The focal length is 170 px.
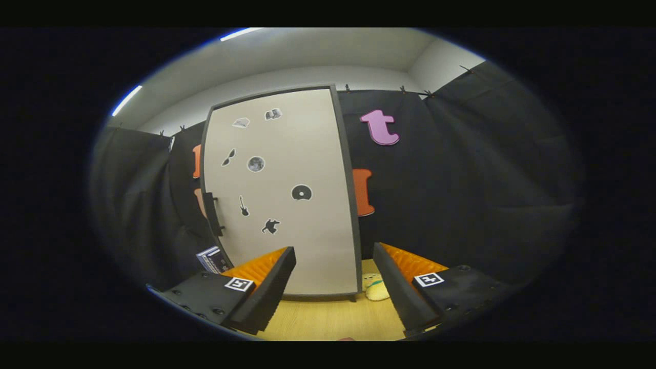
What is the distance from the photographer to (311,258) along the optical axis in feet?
1.31

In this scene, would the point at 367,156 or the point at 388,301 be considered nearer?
the point at 388,301

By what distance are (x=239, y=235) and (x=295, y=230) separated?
157 millimetres

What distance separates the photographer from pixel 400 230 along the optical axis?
959mm

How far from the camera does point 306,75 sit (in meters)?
1.40

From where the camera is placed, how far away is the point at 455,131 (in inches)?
30.21

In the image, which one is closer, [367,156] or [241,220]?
[241,220]

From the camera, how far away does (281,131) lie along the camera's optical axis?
1.245ft

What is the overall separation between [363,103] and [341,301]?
121.1cm

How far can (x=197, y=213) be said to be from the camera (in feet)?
3.00

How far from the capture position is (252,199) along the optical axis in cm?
37.7

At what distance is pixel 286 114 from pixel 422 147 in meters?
0.88

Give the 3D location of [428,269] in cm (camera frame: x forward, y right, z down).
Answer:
(9.0, 6.7, 6.2)

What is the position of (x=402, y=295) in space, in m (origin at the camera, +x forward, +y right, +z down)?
(0.074, 0.041, 0.071)

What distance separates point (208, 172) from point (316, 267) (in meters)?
0.41

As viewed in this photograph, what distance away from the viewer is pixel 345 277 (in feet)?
1.36

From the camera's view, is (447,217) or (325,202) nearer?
(325,202)

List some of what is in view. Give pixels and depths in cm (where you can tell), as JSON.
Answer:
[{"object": "wooden table", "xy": [332, 320]}, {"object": "cabinet", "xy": [279, 192], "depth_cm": 38.3}, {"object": "small yellow plush toy", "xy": [375, 288]}, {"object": "small dark box", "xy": [212, 259], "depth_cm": 54.6}]
